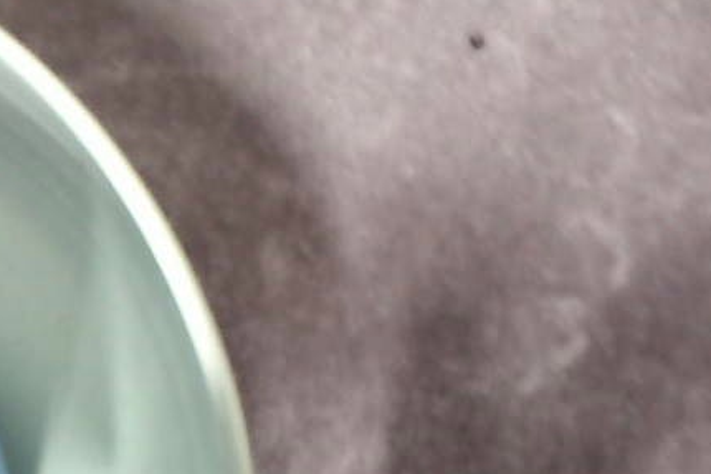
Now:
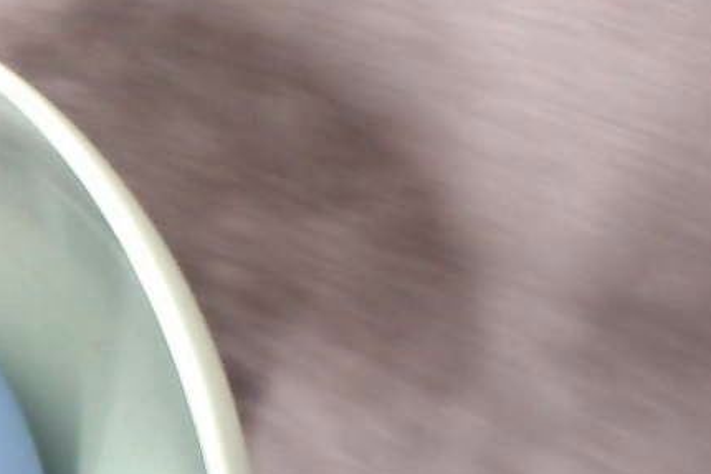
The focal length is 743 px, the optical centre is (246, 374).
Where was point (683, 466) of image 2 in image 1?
[373, 318]
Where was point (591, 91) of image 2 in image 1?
out of view
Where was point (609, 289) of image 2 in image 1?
[293, 139]
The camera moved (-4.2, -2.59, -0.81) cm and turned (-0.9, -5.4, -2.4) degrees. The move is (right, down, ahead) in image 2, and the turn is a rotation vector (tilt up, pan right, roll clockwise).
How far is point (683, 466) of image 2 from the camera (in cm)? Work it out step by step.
Same point in image 1: (373, 318)
Lens distortion: small
Without the rotation = (373, 318) rotated by (0.9, 5.4, 2.4) degrees = (449, 312)
Disparity in x = 449 - 683 = -234 px
Pixels from centre = 449 - 246 = 203 px
Depth = (focal length * move right - pixels from centre * move ahead) / disparity = (743 * (-4.2) - 203 * (-0.81)) / (-234) = (-3120.6 - (-164.43)) / (-234) = -2956.17 / (-234) = 12.6 cm
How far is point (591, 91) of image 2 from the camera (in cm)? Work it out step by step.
Same point in image 1: out of view, so can't triangulate
Depth ≈ 12.8 cm
